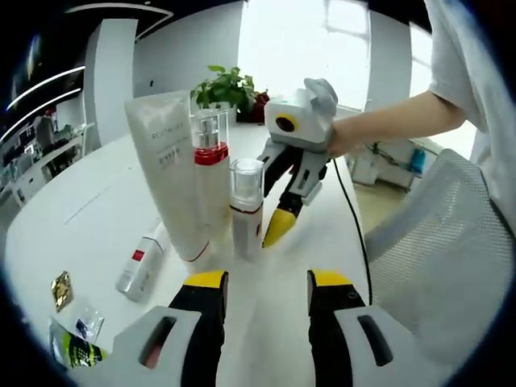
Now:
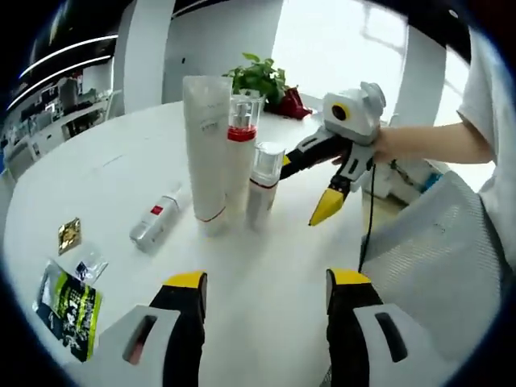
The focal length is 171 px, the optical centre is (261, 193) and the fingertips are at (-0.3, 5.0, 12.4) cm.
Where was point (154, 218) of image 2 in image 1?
[137, 266]
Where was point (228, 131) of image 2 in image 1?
[195, 154]
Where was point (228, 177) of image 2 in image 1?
[205, 207]
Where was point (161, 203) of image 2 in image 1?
[142, 246]
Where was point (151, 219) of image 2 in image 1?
[133, 267]
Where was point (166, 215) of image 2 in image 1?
[150, 259]
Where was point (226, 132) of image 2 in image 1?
[192, 156]
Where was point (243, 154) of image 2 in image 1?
[217, 177]
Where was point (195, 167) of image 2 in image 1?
[163, 202]
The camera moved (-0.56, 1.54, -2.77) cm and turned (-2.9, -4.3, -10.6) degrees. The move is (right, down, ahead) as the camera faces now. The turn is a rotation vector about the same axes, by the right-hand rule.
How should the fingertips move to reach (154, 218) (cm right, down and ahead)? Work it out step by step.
Same point in image 1: (137, 266)
Lens distortion: too large to triangulate
Estimated depth ≈ 18.6 cm
Right of the camera ≈ -13.7 cm
Down from the camera ≈ 3.3 cm
From the fingertips = (right, down, depth) − fingertips = (-13.7, 3.3, 18.6) − (-0.3, 5.0, 12.4) = (-13.4, -1.7, 6.2) cm
Between the fingers? no
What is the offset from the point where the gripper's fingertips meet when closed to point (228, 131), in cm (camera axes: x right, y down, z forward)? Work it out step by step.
Same point in image 1: (195, 154)
Lens distortion: too large to triangulate
Estimated depth ≈ 17.6 cm
Right of the camera ≈ -3.6 cm
Down from the camera ≈ -6.8 cm
From the fingertips = (right, down, depth) − fingertips = (-3.6, -6.8, 17.6) − (-0.3, 5.0, 12.4) = (-3.3, -11.8, 5.2) cm
Between the fingers? no
